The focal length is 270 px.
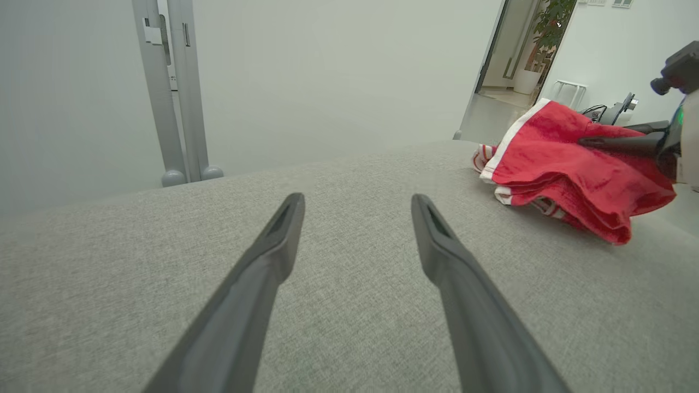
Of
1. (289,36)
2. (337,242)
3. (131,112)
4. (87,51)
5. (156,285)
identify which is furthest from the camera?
(289,36)

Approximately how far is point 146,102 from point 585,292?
624 millimetres

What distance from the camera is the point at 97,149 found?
0.43 m

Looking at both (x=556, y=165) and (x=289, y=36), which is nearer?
(x=556, y=165)

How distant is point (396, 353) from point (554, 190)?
25.2 centimetres

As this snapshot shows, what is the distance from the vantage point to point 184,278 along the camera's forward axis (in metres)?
0.16

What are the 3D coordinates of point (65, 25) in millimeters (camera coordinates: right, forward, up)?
(-395, 341, 226)

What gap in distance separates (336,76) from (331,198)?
45.6cm

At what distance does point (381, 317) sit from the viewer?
0.15m

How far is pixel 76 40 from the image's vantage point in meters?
0.35

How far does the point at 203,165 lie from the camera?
0.54 m

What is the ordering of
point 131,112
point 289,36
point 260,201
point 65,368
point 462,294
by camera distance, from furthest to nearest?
point 289,36 > point 131,112 > point 260,201 > point 65,368 > point 462,294

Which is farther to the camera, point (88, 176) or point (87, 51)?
point (88, 176)

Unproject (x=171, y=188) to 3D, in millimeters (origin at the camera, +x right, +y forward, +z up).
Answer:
(-170, 251, -1)

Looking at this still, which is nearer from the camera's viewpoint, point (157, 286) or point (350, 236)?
point (157, 286)

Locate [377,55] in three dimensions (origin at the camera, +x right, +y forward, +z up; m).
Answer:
(0.071, 0.665, 0.332)

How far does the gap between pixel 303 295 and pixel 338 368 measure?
0.04 m

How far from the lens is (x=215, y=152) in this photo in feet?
1.78

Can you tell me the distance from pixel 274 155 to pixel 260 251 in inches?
22.85

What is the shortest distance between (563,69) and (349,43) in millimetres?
2848

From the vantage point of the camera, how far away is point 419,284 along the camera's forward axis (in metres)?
0.18

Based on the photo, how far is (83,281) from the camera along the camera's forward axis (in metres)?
0.14

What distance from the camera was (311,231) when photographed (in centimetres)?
20.9
